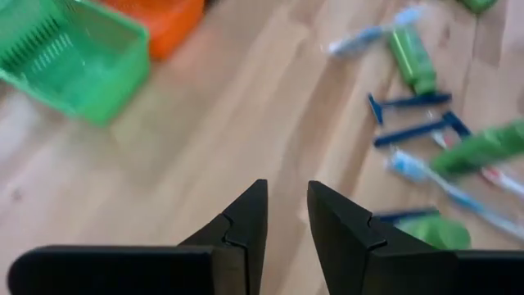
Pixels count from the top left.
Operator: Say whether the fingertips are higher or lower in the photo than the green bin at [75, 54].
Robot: lower
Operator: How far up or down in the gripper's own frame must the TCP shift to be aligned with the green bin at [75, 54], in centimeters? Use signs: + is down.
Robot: -5.6
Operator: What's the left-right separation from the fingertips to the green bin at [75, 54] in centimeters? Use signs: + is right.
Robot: -23.4
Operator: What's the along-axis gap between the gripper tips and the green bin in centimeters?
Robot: 23.3
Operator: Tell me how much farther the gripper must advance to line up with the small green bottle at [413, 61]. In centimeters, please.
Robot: 25.8
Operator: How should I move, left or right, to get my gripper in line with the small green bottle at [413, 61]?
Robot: right
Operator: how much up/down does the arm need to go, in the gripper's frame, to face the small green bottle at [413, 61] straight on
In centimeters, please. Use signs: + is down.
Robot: -4.7
